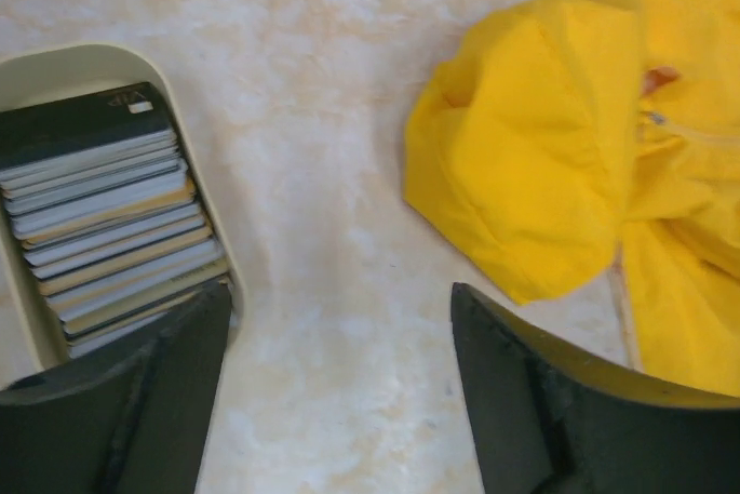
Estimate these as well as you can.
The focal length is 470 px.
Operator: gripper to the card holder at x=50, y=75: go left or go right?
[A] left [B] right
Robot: A
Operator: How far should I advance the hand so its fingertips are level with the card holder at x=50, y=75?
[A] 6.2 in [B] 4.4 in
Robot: A
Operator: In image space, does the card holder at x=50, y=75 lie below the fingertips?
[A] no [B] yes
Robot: A
